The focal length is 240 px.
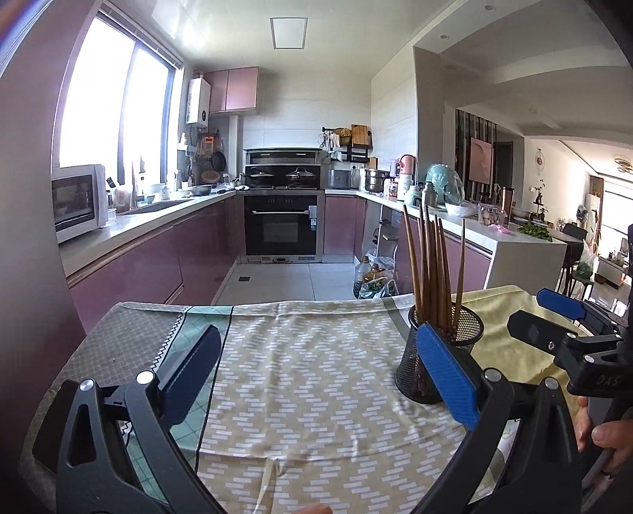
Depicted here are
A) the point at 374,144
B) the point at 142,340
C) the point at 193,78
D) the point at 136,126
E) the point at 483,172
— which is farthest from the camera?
the point at 483,172

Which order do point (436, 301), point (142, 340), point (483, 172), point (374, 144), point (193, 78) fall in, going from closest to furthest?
point (436, 301)
point (142, 340)
point (193, 78)
point (374, 144)
point (483, 172)

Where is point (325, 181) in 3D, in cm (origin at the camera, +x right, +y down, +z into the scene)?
(8.9, -87.5, 278.2)

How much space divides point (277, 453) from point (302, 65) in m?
3.220

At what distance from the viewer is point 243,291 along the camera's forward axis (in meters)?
2.022

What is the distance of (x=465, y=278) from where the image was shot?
2.749 ft

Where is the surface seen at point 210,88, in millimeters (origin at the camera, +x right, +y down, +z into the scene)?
(-1264, -1965, 2156)

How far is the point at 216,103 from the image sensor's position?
227.0 cm

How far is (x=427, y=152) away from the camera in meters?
1.763

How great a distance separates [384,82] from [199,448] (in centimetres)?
311.4

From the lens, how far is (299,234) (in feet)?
8.581

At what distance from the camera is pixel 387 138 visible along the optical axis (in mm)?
2378

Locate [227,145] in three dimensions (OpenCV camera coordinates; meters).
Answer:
(-1.126, -1.372, 2.663)

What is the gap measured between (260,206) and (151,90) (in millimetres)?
1712

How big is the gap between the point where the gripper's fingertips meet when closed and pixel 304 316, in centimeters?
28.6

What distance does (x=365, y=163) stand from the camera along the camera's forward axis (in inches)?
116.16

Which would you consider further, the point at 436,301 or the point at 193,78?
the point at 193,78

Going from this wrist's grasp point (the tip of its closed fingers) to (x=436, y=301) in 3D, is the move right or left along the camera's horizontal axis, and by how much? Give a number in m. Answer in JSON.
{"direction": "right", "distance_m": 0.133}

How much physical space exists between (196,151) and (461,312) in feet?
9.332

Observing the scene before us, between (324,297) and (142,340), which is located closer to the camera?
(142,340)

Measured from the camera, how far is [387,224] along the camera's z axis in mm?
1887

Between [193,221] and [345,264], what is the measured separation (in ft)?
5.720

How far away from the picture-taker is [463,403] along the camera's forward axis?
6.2cm

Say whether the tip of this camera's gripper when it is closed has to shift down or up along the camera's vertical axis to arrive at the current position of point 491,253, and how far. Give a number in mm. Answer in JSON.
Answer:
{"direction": "up", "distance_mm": 43}

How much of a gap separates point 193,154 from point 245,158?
70.1 centimetres

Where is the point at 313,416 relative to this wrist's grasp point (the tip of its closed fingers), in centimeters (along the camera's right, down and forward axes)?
(-0.5, 14.0, 9.4)
